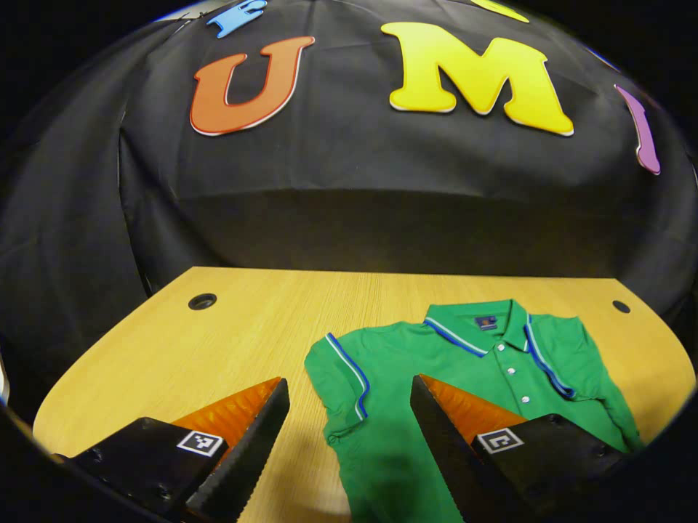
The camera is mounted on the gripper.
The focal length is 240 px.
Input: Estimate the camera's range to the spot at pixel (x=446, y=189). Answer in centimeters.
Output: 33.0 cm
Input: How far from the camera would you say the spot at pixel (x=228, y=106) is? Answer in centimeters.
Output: 28.3 cm
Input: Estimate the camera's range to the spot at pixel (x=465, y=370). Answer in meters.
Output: 0.204 m
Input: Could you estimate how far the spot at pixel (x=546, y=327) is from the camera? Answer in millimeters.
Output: 219 mm
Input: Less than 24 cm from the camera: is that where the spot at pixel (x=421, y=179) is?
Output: no
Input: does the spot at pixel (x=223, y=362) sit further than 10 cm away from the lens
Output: yes
